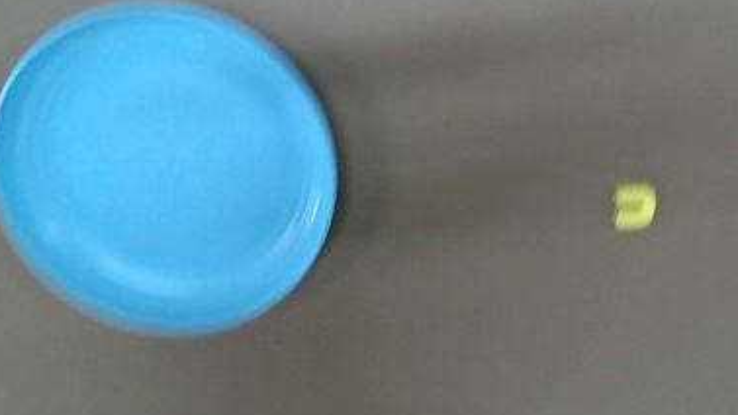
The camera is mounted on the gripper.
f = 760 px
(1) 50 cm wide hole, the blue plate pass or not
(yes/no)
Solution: Yes.
